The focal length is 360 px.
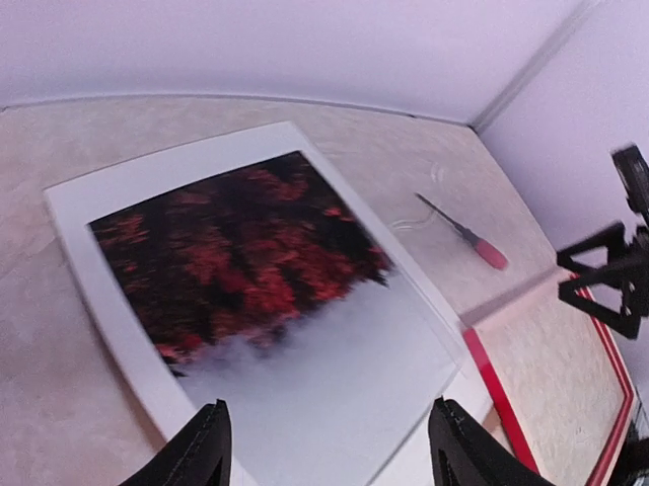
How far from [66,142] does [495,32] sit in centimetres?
68.6

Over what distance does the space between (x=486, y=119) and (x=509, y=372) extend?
0.618m

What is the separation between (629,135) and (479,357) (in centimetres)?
57.7

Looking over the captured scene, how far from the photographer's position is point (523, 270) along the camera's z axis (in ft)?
1.717

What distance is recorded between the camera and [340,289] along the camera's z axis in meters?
0.338

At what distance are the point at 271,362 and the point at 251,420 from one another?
0.049 m

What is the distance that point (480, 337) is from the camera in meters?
0.384

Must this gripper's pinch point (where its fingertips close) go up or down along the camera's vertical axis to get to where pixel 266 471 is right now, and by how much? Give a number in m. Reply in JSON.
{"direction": "down", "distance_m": 0.113}

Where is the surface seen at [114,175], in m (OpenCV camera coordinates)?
(-0.197, -0.063, 0.291)

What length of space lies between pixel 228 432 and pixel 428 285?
33.9 cm

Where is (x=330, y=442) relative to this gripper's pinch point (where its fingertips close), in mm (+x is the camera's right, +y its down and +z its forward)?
(2, 105, 157)

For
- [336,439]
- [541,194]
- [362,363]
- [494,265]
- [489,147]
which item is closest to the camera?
[336,439]

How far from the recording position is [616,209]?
563 mm

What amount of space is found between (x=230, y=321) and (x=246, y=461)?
0.358 feet

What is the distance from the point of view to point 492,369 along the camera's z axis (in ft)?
1.155

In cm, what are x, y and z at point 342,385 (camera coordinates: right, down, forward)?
(1.4, 11.8, 28.4)

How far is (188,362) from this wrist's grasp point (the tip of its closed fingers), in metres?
0.181

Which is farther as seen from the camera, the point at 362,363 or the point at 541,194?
the point at 541,194

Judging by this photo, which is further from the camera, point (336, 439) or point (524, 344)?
point (524, 344)

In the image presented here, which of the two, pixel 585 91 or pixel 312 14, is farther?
pixel 585 91

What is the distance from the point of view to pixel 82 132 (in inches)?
11.66

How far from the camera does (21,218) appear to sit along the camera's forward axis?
0.740ft

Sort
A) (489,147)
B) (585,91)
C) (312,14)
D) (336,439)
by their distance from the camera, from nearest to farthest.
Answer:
(336,439)
(312,14)
(585,91)
(489,147)

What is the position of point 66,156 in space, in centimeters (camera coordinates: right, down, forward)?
(-24.9, -8.4, 27.5)

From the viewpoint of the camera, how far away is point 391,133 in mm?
552

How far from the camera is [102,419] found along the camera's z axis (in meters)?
0.188

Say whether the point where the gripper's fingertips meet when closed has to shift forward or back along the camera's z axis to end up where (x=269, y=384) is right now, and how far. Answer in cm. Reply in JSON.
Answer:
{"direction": "forward", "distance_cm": 16.4}
